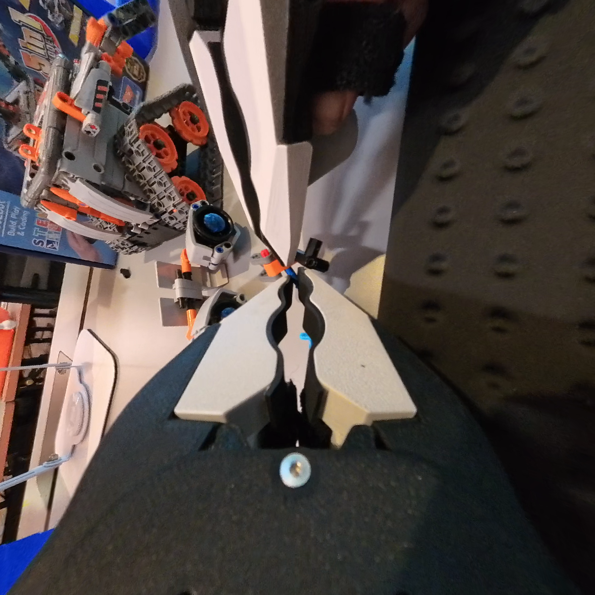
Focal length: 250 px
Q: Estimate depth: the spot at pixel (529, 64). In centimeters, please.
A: Approx. 10.1 centimeters.
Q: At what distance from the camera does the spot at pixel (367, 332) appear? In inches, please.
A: Approx. 3.5 inches.
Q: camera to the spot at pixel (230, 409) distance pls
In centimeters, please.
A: Approx. 6.4 centimeters.
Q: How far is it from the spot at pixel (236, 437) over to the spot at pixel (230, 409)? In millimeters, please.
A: Approx. 8 millimeters.
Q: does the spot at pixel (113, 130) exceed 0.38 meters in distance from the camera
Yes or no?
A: No.
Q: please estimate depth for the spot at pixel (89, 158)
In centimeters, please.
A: Approx. 18.4 centimeters.
